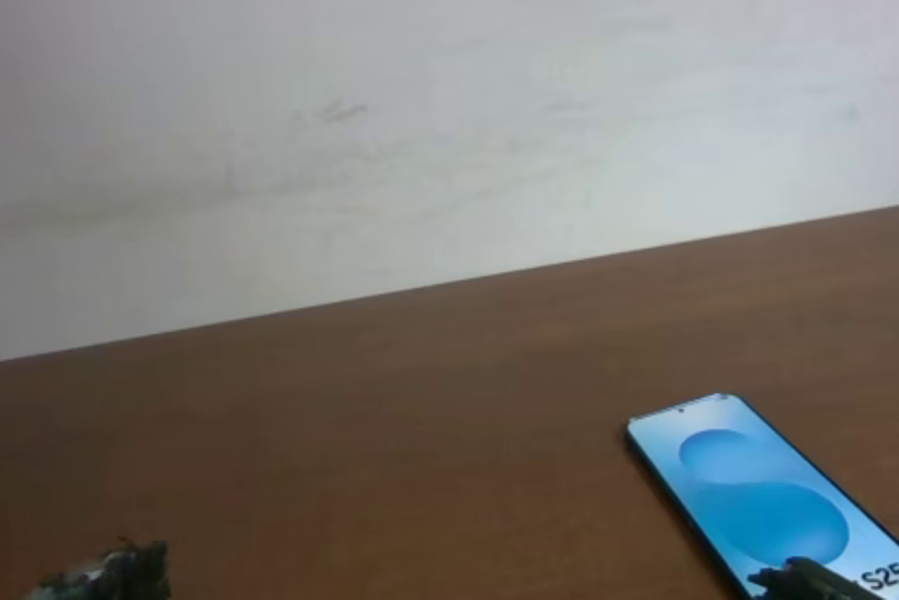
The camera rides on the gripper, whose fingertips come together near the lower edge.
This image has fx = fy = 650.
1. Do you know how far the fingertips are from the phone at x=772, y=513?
26.4 centimetres
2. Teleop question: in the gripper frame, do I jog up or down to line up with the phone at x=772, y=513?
down
